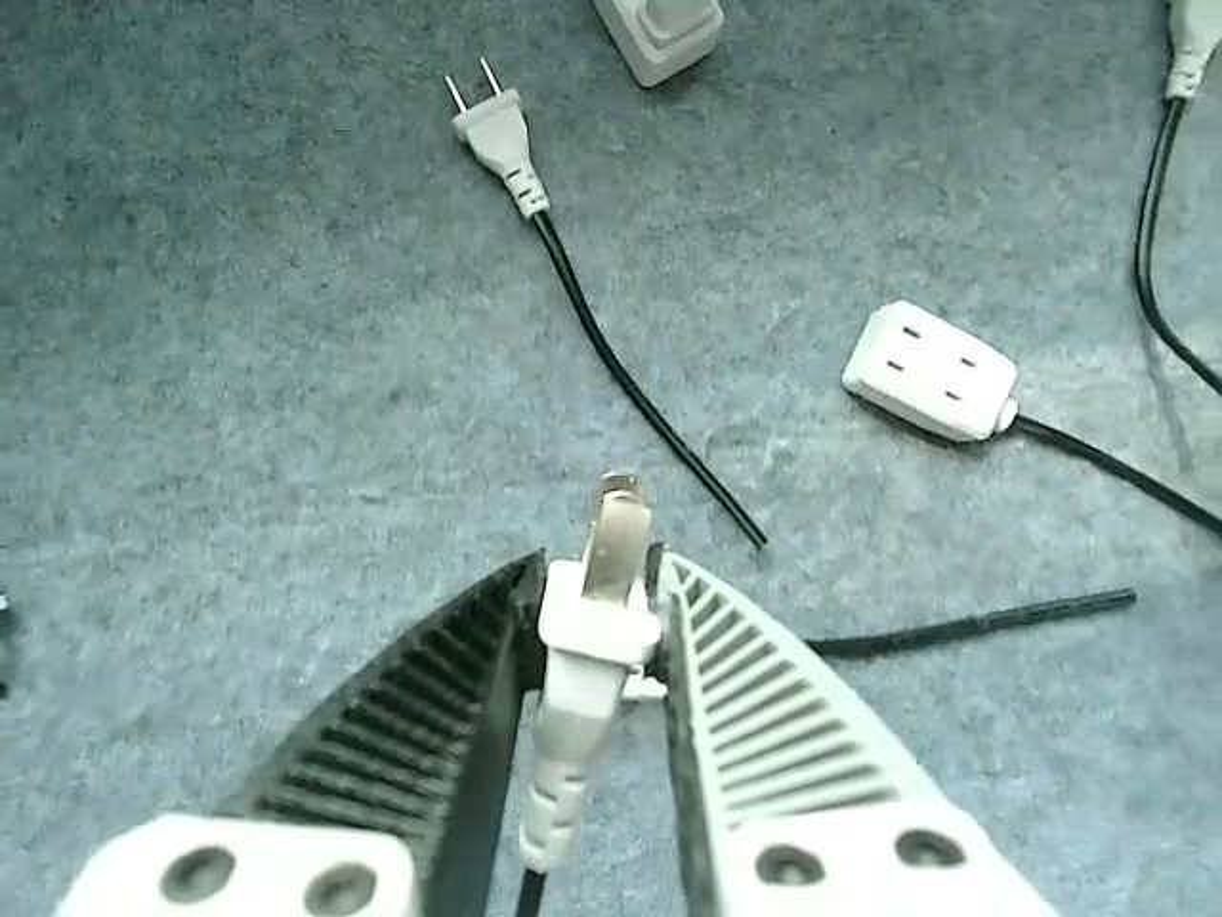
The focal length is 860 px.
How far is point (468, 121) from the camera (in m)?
0.269
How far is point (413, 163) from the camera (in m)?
0.280
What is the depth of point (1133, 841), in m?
0.293
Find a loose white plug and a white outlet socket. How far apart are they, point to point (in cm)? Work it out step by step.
Loose white plug: pixel (493, 132), depth ≈ 27.0 cm
White outlet socket: pixel (928, 371), depth ≈ 26.7 cm
Offset across the image ≈ 15.4 cm
Depth offset = 27.0 - 26.7 = 0.3 cm
Straight-line distance = sqrt(offset across the image^2 + depth offset^2) = sqrt(15.4^2 + 0.3^2) = 15.4 cm
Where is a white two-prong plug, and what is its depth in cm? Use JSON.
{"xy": [579, 671], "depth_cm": 11.5}
